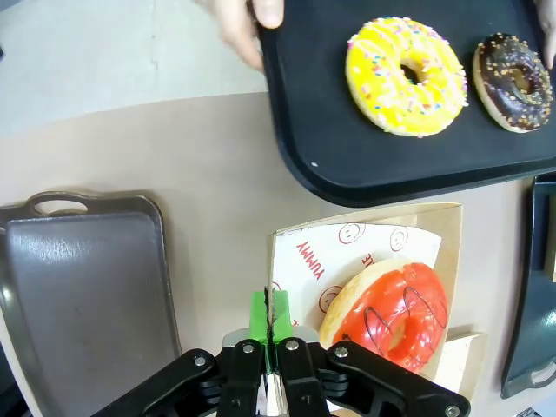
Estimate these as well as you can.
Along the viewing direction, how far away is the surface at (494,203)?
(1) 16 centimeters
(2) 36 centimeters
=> 2
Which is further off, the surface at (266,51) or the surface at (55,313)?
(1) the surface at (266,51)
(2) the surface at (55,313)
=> 2
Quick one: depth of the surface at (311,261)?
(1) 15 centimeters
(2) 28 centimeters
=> 1
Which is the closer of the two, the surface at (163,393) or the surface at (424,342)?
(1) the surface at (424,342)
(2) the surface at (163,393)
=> 2
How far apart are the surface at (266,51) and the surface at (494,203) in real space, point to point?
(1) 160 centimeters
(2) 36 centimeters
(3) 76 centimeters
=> 2
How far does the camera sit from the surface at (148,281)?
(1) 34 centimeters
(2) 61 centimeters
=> 1
